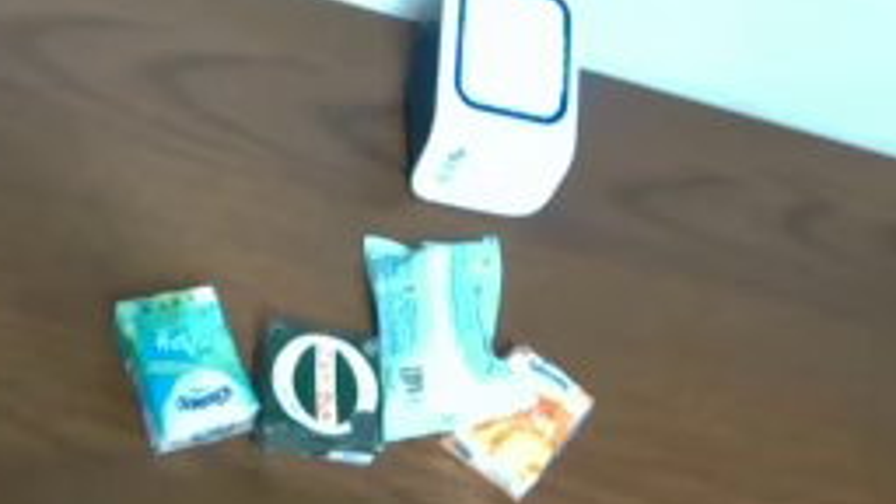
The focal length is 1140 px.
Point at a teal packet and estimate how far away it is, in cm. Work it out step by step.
Position in the image: (173, 337)
Opposite edges: (162, 296), (210, 438)
Size in the image = √((210 - 162)² + (438 - 296)²) = 150 px
Physical size ≈ 7.6 cm
Depth = focal length × physical size / size in the image = 1140 × 7.6 / 150 = 57.8 cm
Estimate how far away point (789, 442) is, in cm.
68.1
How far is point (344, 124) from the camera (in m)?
0.695
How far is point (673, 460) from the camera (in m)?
0.649
